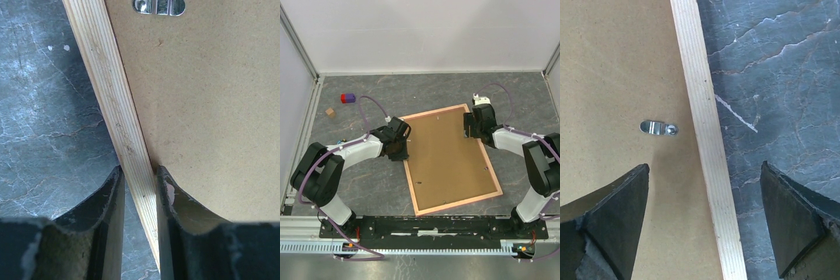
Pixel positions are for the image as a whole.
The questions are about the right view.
The metal clip at (659, 127) sideways from the fingers: how far (cm)? Digits only. Positive means left. +3.0
In the direction the fingers point, how far is the board at (566, 105) ahead of the jaws (cm)? Digits only. 3.8
can u tell if the board at (566, 105) is left or right of gripper left
